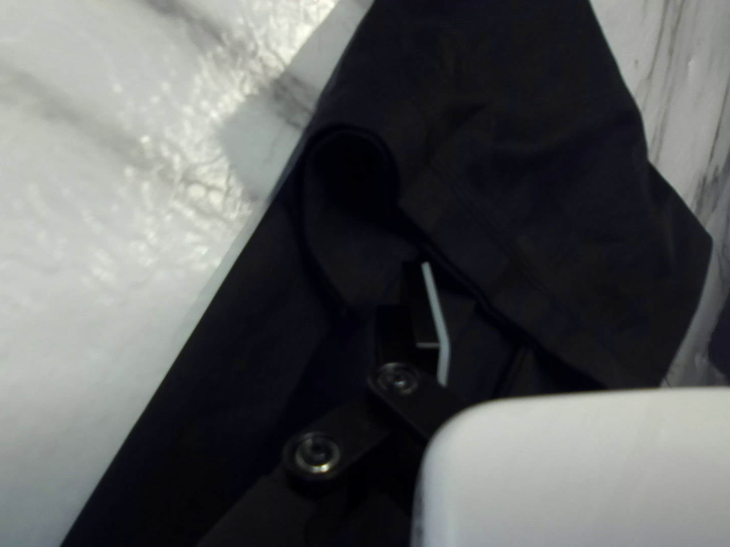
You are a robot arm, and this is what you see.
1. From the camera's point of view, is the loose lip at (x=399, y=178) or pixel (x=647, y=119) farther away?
It would be pixel (x=647, y=119).
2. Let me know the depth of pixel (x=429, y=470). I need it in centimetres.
That's 7.5 cm.
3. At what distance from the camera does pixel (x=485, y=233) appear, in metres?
The depth is 0.206 m.
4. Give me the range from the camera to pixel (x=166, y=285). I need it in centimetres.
Its depth is about 14.0 cm.
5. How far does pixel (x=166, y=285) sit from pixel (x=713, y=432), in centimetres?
About 12.2 cm, straight-line.
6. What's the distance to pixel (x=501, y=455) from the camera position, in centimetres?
I'd estimate 7.2 cm.
